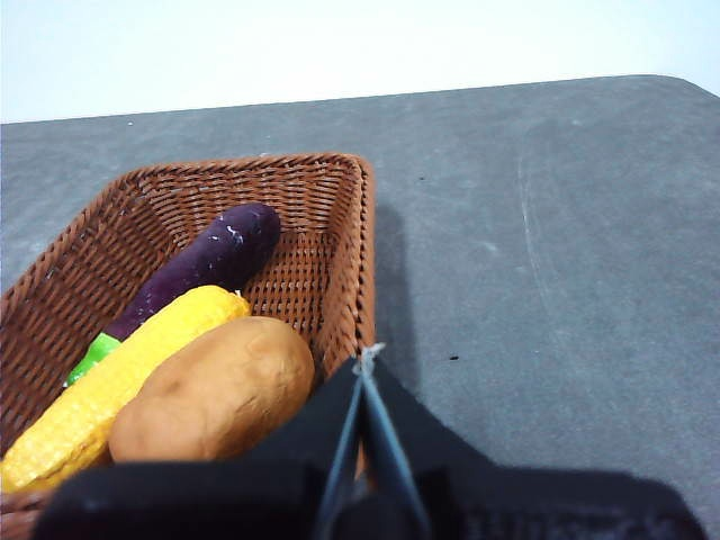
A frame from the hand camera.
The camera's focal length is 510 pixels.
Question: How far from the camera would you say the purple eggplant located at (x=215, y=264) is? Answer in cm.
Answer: 30.7 centimeters, roughly.

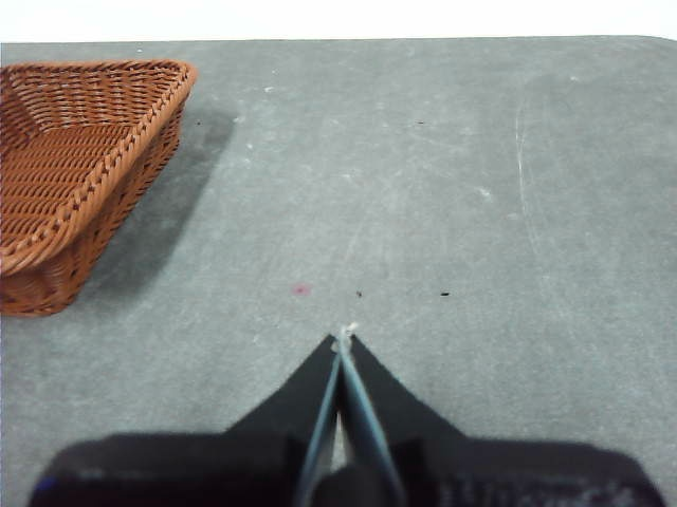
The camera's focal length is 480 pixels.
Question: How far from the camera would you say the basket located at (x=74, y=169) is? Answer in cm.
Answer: 40.0 centimeters, roughly.

